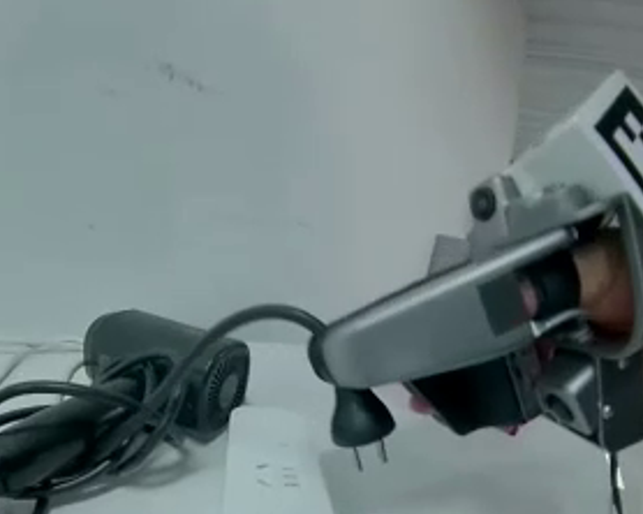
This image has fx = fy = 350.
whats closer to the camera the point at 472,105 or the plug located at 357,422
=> The plug located at 357,422, by the look of it.
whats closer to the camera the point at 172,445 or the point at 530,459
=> The point at 172,445, by the look of it.
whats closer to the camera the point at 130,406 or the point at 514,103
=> The point at 130,406, by the look of it.
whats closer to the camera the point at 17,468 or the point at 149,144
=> The point at 17,468, by the look of it.
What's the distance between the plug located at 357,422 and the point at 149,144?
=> roughly 37.8 centimeters
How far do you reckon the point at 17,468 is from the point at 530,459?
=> Around 40.1 centimeters.
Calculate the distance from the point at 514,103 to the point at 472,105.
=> Looks like 87.7 centimeters.
